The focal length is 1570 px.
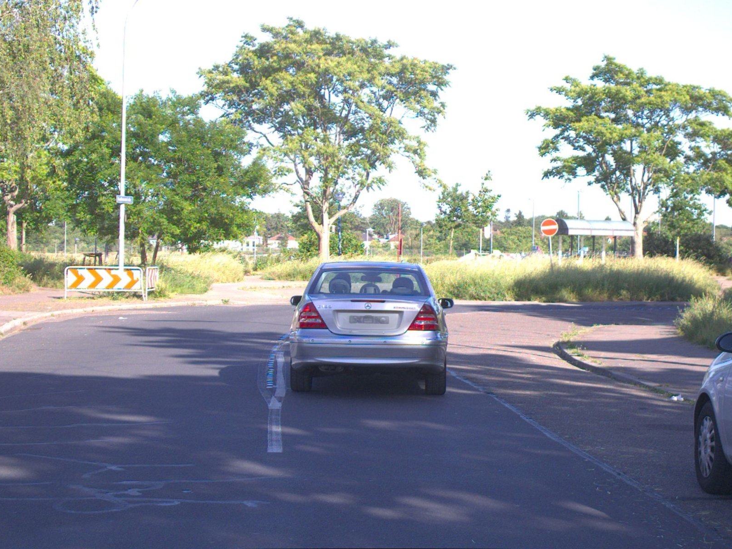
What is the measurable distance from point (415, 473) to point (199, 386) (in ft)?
23.8

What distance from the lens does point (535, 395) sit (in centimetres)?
1728

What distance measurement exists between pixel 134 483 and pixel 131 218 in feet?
139

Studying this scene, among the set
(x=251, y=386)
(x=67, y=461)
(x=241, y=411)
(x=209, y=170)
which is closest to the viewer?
(x=67, y=461)

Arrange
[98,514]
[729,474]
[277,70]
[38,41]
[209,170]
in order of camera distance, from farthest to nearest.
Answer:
[277,70] > [209,170] > [38,41] > [729,474] > [98,514]

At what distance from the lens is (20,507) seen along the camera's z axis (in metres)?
9.23

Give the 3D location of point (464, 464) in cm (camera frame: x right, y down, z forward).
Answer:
(72, 138, 1149)

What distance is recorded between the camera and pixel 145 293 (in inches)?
1746

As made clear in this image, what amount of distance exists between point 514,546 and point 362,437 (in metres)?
4.82

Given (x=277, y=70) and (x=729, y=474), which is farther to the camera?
(x=277, y=70)

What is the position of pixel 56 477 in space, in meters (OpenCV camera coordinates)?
(-2.05, 1.34, 10.42)

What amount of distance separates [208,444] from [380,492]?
9.05 feet

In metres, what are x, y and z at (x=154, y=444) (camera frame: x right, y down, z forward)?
(-1.65, 1.32, 12.27)

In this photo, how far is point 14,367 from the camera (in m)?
20.6

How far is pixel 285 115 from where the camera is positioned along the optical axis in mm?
79538

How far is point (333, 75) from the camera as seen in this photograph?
7028 centimetres

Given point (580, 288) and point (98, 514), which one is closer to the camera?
point (98, 514)

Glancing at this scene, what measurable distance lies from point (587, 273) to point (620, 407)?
125 ft

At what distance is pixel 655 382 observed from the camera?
19198mm

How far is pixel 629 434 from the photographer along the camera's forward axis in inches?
539

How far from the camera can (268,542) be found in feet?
27.0

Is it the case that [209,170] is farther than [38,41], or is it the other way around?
[209,170]

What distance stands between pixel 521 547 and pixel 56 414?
7.34 meters
